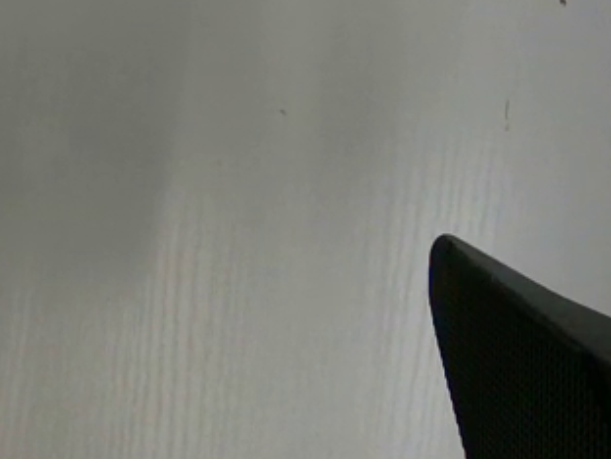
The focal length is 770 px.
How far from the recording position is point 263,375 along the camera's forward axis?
251 millimetres

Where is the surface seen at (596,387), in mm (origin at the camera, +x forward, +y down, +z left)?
(91, 17, -32)

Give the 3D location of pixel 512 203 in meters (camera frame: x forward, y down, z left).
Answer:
(0.283, -0.010, -0.072)

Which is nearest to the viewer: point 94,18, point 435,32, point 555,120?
point 94,18

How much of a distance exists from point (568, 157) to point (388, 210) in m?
0.076

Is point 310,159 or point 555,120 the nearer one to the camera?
point 310,159

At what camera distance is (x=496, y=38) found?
271mm

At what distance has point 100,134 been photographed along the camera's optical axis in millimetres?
218

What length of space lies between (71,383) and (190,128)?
0.275ft

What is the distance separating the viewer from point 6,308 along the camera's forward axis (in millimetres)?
214

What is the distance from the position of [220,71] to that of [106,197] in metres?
0.051

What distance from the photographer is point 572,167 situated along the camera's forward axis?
292 millimetres

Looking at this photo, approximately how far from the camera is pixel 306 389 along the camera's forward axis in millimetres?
258

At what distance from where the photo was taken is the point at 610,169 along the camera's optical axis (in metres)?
0.300

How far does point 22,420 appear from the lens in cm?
22.0

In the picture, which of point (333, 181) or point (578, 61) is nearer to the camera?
point (333, 181)

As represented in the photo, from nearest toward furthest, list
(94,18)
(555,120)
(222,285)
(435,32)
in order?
(94,18)
(222,285)
(435,32)
(555,120)

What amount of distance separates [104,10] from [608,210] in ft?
0.653

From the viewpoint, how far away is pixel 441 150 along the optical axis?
26.8 centimetres

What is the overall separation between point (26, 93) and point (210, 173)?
6.0 centimetres

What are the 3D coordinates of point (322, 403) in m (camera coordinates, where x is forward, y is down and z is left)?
(0.261, 0.057, -0.005)

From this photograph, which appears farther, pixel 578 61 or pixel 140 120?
pixel 578 61

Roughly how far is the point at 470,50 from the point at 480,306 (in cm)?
16.2
